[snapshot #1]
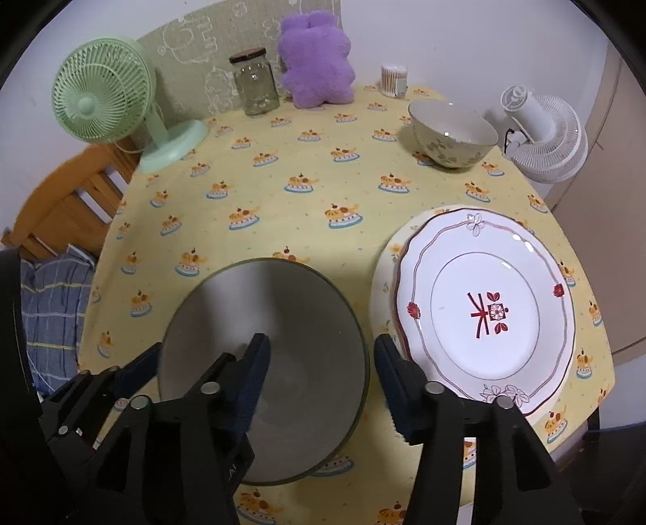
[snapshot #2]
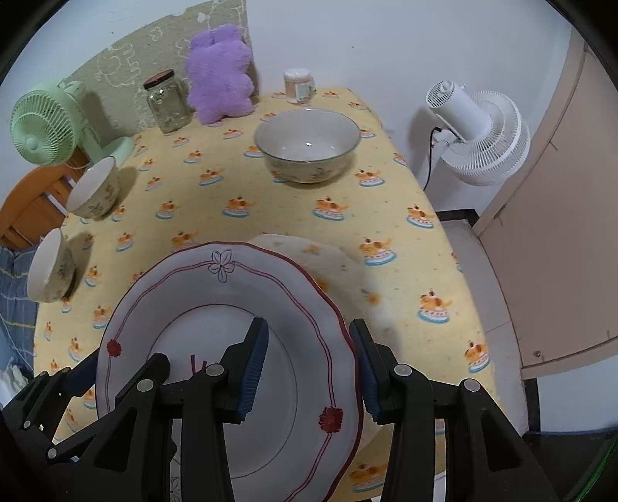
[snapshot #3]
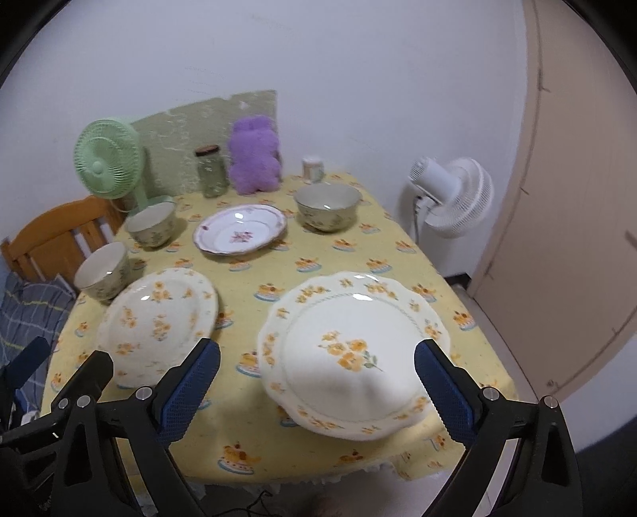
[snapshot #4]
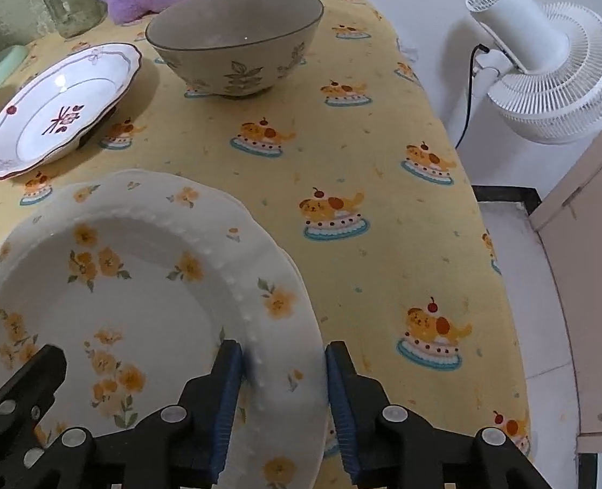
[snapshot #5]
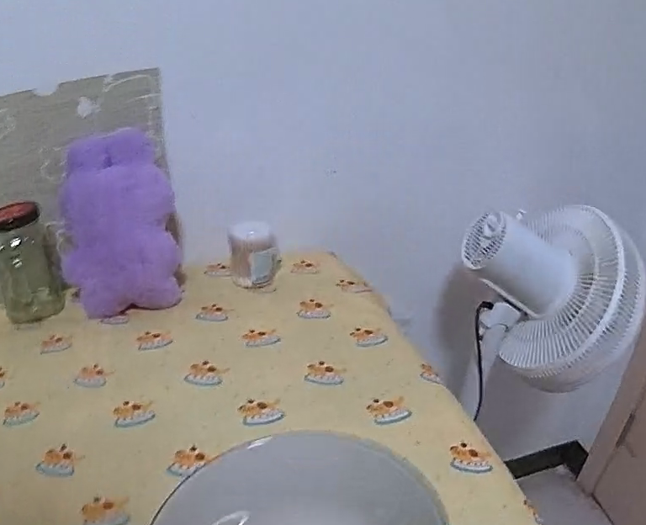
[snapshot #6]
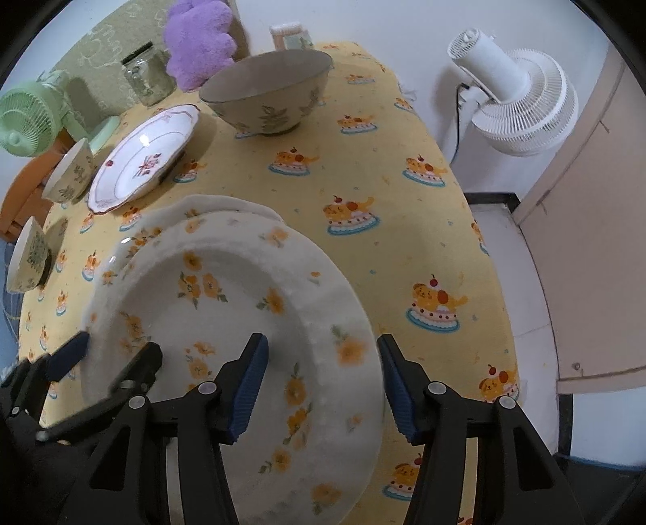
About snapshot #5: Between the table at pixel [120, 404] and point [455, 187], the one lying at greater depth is point [455, 187].
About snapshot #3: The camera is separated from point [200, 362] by 8.8 centimeters.
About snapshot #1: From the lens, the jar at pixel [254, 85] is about 34.8 centimeters away.
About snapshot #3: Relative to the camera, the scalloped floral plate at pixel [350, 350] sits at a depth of 27.3 centimeters.
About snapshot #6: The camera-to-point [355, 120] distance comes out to 21.8 centimeters.
